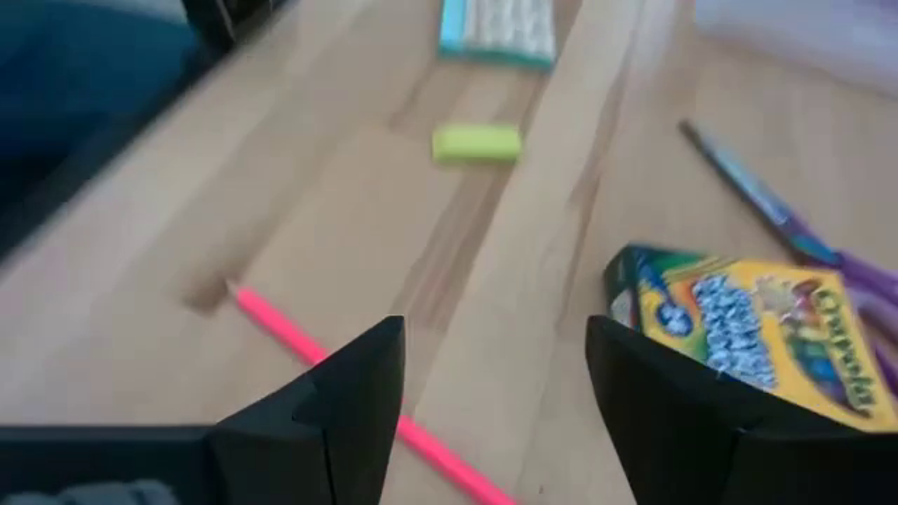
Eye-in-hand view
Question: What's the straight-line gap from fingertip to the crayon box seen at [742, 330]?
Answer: 5.2 inches.

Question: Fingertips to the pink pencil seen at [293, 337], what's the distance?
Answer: 4.4 inches.

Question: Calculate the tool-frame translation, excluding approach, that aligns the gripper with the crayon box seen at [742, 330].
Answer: 4.2 inches right, then 1.5 inches down.

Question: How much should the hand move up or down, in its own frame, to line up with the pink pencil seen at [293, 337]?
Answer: 1.7 inches down.

